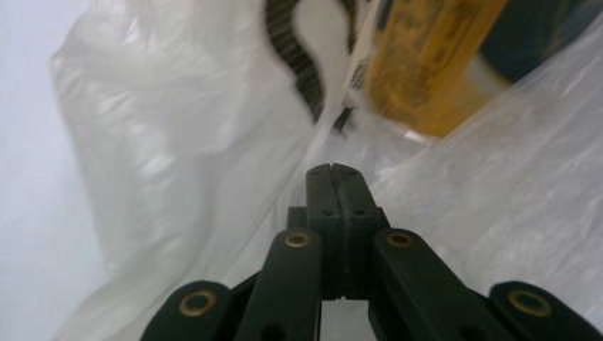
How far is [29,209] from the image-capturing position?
12.9 cm

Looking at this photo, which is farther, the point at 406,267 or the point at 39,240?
the point at 39,240

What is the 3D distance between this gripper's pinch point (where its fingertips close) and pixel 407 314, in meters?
0.061

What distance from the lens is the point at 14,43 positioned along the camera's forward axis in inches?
6.23

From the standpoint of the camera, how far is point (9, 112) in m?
0.143

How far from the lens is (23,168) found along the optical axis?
0.134 metres

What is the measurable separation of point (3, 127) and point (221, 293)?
0.504ft

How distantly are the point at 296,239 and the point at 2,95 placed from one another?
0.553 feet

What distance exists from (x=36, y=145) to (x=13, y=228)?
0.037 meters

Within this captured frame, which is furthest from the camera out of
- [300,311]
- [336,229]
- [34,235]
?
[34,235]

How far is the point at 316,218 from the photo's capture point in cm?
7.9

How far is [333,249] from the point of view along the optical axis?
0.080 metres

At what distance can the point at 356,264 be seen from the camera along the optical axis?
8.1 cm

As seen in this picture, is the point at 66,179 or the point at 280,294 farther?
the point at 66,179

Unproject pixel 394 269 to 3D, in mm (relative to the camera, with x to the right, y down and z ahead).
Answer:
(19, 20, 63)

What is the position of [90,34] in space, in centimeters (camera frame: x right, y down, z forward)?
(-11.0, -7.1, 15.9)

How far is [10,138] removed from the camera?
5.46 inches

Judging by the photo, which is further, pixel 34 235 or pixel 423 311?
pixel 34 235

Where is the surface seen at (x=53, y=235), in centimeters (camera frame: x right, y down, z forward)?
(-10.6, 2.8, 13.1)

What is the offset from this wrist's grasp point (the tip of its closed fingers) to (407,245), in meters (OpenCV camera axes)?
(0.015, 0.010, -0.043)

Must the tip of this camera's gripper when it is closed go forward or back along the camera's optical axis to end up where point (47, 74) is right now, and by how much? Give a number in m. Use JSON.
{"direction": "forward", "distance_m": 0.033}

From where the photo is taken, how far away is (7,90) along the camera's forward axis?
0.148 meters

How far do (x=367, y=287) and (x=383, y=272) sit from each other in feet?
0.050

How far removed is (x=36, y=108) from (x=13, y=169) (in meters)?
0.031

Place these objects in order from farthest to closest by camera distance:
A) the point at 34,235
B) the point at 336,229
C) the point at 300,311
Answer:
the point at 34,235, the point at 336,229, the point at 300,311

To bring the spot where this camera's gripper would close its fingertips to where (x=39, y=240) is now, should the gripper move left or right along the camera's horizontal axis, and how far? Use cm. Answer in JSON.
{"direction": "left", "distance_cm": 11.9}
